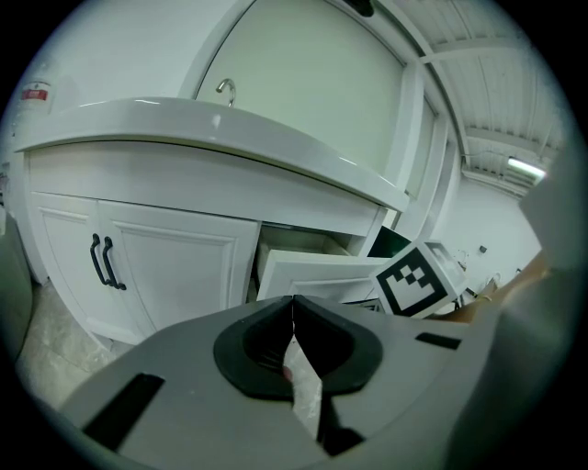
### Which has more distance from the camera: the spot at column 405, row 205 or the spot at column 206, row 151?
the spot at column 405, row 205

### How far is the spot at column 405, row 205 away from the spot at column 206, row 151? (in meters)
about 0.442 metres

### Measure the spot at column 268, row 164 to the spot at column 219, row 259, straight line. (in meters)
about 0.178 metres

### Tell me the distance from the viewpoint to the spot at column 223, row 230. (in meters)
about 0.208 metres

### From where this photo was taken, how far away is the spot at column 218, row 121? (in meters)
about 0.117 metres

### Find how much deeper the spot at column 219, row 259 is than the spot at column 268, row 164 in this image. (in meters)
about 0.034 metres

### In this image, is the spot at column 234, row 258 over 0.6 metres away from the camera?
nope

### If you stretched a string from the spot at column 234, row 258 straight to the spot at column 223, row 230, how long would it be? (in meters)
about 0.056 metres

